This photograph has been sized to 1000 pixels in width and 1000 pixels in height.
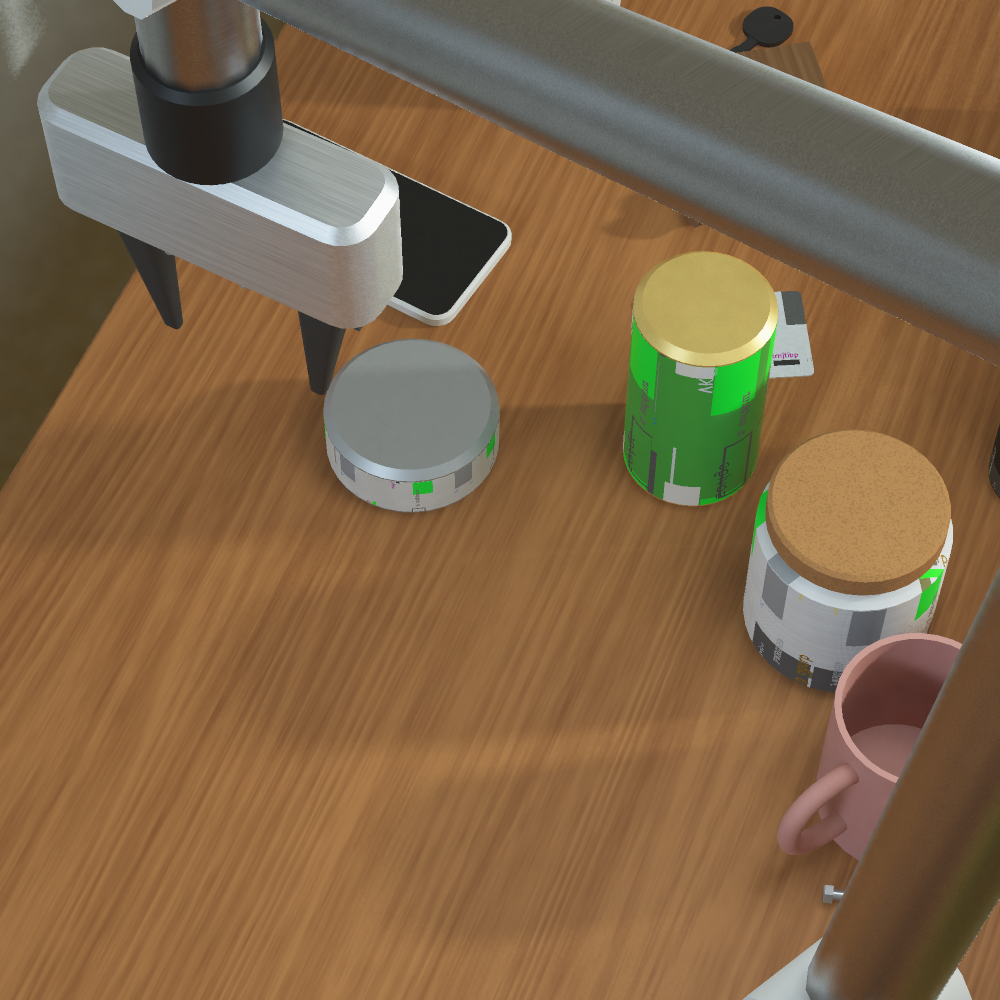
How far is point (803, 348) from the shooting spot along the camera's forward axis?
1.323 meters

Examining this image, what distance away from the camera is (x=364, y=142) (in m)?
1.400

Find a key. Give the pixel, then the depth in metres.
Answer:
(765, 29), 1.441 metres

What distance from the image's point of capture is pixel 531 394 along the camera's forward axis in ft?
4.290

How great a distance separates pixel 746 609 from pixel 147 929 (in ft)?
1.020

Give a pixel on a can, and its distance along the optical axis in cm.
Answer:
[698,377], 117.8 cm

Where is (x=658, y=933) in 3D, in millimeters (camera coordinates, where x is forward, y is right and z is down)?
(1146, 69, 190)

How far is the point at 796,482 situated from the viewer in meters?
1.159

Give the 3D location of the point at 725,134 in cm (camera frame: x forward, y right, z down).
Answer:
(63.1, 5.4, -8.8)

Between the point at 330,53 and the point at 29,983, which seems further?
the point at 330,53

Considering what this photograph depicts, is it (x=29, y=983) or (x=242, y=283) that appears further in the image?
(x=29, y=983)

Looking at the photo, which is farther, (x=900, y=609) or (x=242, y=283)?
(x=900, y=609)

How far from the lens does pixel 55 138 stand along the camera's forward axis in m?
0.976

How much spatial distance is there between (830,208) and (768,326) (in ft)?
1.899

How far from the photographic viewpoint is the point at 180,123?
0.916 m

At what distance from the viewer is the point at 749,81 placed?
63.8 centimetres

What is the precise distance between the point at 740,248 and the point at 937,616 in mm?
238

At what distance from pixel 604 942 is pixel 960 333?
611mm

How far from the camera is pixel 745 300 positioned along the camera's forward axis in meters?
1.186
